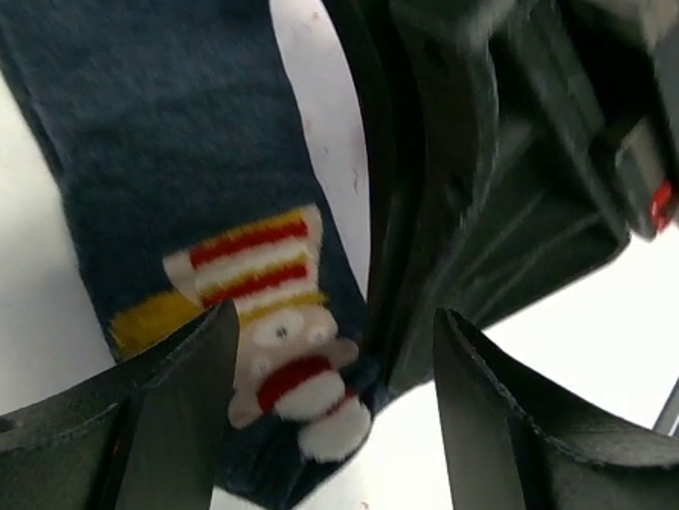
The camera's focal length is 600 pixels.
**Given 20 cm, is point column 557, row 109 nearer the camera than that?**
yes

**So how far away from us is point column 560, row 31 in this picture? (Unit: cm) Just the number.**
10.2

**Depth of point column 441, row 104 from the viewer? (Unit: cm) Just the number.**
11.7

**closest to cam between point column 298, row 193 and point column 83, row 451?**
point column 83, row 451

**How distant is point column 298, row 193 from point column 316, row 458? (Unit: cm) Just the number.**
7.8

